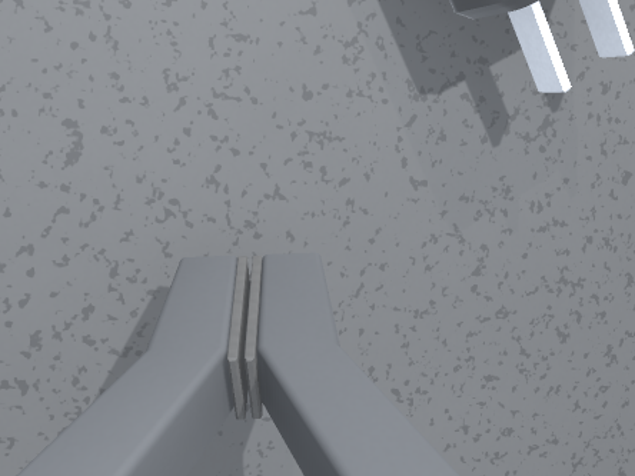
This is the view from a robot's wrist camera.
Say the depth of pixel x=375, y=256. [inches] I'd say 4.7 in.
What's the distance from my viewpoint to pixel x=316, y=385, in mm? It's roughly 82 mm from the lens.
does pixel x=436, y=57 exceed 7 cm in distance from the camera yes
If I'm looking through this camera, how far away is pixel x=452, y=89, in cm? Roughly 11.8 cm.
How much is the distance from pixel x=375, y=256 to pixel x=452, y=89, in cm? Somewhere around 3.0 cm.
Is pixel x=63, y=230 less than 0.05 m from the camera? no
